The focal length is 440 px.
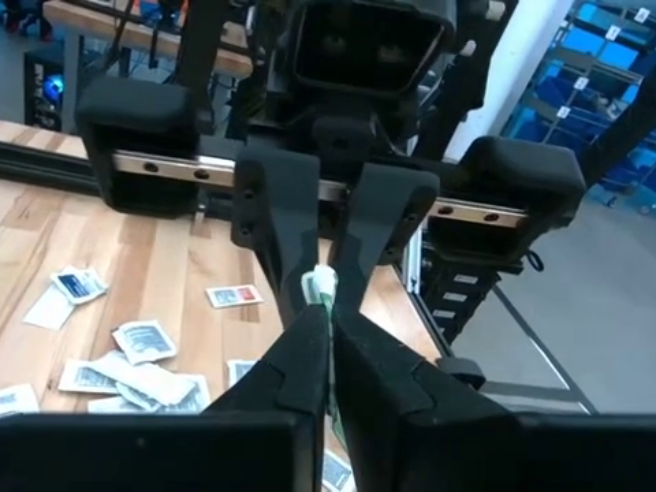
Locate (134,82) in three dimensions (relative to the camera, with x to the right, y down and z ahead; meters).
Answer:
(-0.070, -0.059, 0.154)

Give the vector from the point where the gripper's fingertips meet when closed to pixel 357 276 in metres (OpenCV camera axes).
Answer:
(0.009, -0.010, 0.041)

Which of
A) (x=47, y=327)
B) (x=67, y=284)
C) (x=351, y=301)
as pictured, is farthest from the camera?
(x=67, y=284)

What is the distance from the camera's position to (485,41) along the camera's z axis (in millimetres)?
584

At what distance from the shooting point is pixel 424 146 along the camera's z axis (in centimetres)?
65.1

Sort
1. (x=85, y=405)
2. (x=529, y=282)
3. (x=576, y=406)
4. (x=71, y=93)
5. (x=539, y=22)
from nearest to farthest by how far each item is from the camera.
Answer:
(x=85, y=405) < (x=71, y=93) < (x=576, y=406) < (x=529, y=282) < (x=539, y=22)

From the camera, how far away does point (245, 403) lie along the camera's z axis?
59 millimetres

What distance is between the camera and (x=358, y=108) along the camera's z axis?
17.4 centimetres

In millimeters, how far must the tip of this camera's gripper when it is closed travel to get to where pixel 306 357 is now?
35

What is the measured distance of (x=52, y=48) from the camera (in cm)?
212.8

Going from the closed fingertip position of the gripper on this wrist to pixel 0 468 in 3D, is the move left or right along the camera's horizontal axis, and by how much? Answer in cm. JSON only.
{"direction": "left", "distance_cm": 2.7}

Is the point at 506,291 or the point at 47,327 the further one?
the point at 506,291

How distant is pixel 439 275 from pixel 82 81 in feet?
5.48

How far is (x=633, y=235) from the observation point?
4.34 meters

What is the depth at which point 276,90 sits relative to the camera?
17.0cm

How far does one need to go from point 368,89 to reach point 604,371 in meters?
2.52

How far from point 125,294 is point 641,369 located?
265.1 cm

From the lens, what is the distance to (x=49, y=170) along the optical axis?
1.898ft

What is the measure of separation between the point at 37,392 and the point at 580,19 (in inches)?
189.94

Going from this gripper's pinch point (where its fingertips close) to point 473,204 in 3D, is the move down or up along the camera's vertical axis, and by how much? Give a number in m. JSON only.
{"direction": "up", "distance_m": 0.037}

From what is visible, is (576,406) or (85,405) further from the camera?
(576,406)

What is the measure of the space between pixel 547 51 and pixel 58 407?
4.67 meters

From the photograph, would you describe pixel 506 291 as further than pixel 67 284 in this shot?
Yes

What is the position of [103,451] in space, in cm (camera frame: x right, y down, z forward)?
(-1.8, 1.6, 3.4)

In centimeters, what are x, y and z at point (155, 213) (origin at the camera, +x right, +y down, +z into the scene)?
(-7.7, -1.4, 19.1)

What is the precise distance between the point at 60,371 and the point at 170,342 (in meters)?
0.10

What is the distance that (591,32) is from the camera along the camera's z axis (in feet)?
13.08
